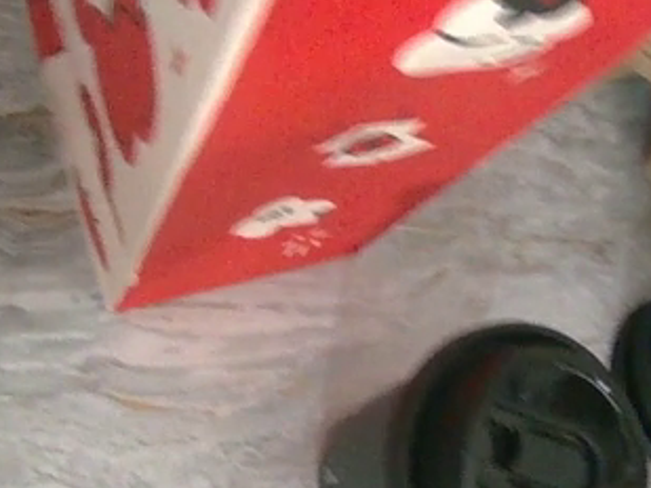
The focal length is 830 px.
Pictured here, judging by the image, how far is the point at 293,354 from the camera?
34.1 cm

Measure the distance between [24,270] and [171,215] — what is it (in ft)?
0.389

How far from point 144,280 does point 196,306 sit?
4.9cm

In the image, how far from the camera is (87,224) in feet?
1.053

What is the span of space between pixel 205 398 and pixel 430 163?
5.25 inches

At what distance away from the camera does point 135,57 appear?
0.193 metres

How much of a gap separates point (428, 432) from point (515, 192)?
204 millimetres

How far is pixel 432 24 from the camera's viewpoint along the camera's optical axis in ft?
0.488

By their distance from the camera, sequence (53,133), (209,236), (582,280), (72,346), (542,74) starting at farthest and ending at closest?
(582,280)
(53,133)
(72,346)
(209,236)
(542,74)

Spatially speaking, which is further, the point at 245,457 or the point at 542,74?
the point at 245,457

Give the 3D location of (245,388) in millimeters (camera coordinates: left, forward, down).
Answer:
(31, 330, 57)

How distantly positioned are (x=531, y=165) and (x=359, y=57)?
0.278 meters

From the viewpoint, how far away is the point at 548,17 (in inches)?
6.33

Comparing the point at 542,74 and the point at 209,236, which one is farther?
the point at 209,236

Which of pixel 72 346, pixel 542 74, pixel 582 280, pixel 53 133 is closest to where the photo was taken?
pixel 542 74

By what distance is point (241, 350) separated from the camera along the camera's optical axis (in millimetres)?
333

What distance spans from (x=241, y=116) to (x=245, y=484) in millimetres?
193

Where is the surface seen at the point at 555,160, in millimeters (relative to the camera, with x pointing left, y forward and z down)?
(-119, 421, -43)

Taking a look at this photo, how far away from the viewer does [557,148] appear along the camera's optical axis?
42.4 centimetres

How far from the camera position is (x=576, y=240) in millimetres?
410

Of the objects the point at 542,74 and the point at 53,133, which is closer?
the point at 542,74

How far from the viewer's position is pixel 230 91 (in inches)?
6.00

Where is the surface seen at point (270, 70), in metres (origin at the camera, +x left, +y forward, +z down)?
(0.009, 0.148, -0.031)
